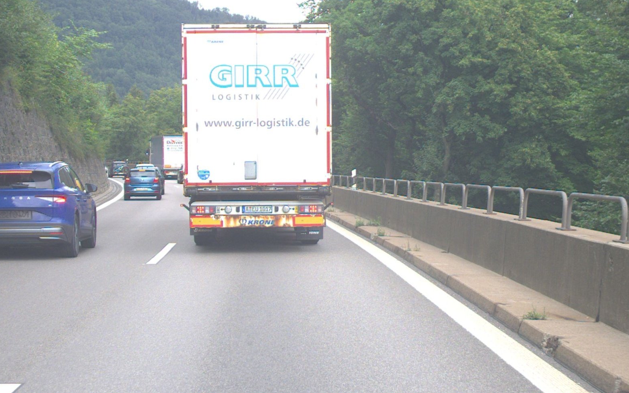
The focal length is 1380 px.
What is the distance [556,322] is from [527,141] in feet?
140

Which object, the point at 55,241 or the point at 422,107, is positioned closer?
the point at 55,241

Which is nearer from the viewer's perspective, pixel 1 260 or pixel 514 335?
pixel 514 335

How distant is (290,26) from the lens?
2278cm

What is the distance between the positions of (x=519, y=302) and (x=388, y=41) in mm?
52131

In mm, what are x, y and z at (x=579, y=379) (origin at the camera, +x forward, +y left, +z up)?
(9734, -1863, -1277)

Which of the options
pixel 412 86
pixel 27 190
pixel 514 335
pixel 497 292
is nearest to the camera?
pixel 514 335

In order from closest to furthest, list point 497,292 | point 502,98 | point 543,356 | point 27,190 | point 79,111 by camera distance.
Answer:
point 543,356, point 497,292, point 27,190, point 502,98, point 79,111

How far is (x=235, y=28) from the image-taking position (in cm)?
2278

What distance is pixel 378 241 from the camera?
1066 inches

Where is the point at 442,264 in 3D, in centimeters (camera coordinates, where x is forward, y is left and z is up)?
(1942, -179, -94)

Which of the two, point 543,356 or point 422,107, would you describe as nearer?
point 543,356

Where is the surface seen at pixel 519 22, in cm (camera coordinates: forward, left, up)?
(5429, -806, 681)

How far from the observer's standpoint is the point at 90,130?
204ft

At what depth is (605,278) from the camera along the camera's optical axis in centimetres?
1244

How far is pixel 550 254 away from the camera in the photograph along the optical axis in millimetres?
14984

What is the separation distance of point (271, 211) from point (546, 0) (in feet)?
128

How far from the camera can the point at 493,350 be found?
11244 millimetres

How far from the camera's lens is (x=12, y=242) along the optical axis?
21.3 meters

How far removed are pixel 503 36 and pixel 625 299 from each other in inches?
1651

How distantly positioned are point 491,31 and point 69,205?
1343 inches

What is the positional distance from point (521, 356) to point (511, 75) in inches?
1691

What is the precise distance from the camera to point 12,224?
2117cm
